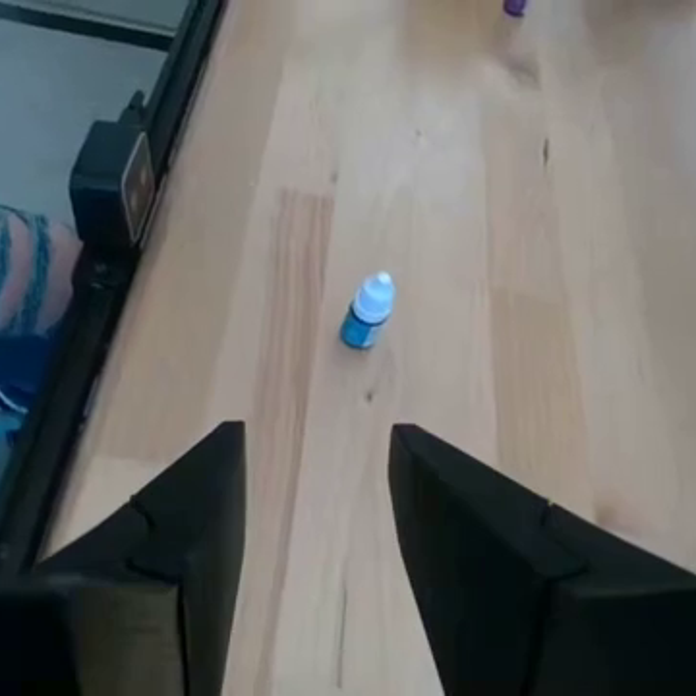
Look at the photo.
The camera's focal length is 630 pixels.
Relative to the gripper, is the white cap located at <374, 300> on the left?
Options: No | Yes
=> No
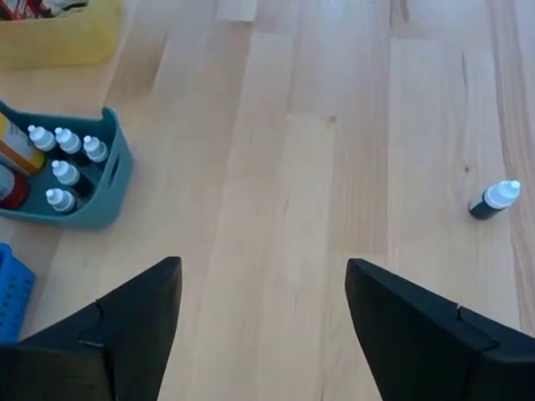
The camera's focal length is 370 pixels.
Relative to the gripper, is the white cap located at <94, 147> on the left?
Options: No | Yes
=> Yes
